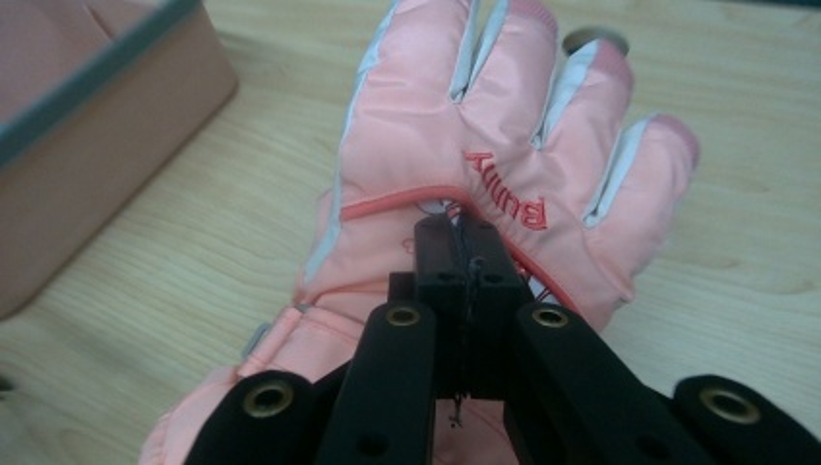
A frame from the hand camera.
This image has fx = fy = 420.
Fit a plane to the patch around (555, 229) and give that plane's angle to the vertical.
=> 67°
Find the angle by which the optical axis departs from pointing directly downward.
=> 32°
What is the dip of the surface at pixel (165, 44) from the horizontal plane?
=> 79°
